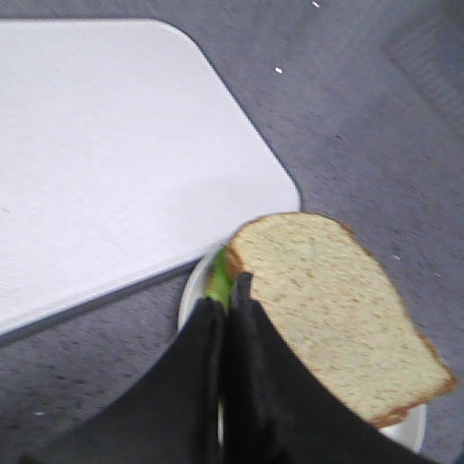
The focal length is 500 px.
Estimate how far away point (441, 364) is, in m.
0.32
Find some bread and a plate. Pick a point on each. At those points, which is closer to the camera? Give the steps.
Bread: pixel (335, 305), depth: about 31.1 cm
Plate: pixel (407, 432), depth: about 34.4 cm
Compare the depths: 31.1 < 34.4
Closer: bread
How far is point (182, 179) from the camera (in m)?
0.39
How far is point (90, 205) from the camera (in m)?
0.34
